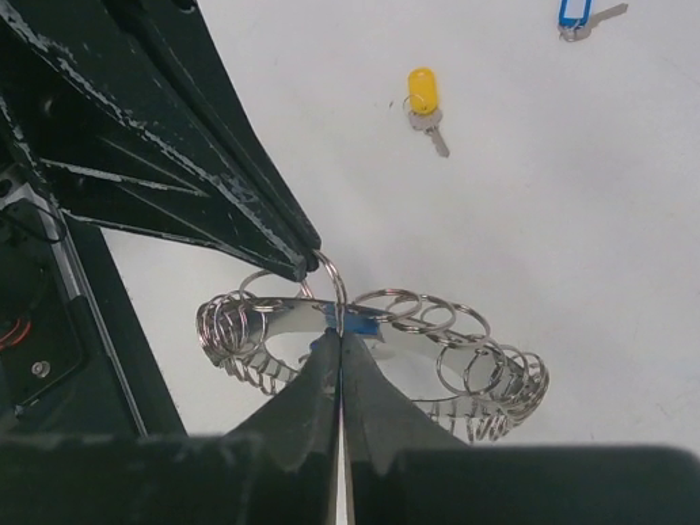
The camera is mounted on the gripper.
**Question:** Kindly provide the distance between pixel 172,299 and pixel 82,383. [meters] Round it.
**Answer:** About 0.10 meters, straight-line.

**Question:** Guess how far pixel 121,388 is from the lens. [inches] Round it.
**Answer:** The camera is 16 inches from pixel 121,388.

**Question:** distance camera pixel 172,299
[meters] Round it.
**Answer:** The depth is 0.42 meters.

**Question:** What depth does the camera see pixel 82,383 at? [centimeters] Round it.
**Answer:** Maybe 41 centimeters.

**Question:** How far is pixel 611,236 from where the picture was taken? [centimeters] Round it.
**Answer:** 35 centimeters or so.

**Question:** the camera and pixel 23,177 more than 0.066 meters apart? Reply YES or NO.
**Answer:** YES.

